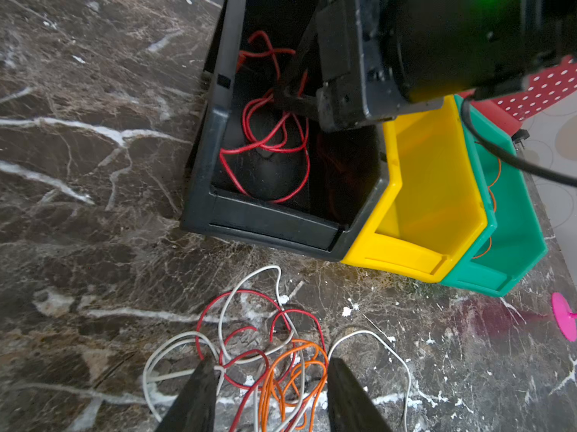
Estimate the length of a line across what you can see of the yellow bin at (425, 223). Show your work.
Physical span ≈ 17.5 cm
Edge pixels: (404, 275), (455, 104)
Span in the image = √((455 - 404)² + (275 - 104)²) = 178 px
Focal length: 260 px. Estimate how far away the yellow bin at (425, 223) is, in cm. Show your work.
Distance from the camera = focal length · physical span / span in the image = 260 · 17.5 / 178 = 25.6 cm
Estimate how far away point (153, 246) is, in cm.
16.4
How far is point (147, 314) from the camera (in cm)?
15.2
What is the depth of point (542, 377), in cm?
34.8
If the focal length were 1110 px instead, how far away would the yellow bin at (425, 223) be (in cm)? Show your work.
Distance from the camera = focal length · physical span / span in the image = 1110 · 17.5 / 178 = 109.1 cm
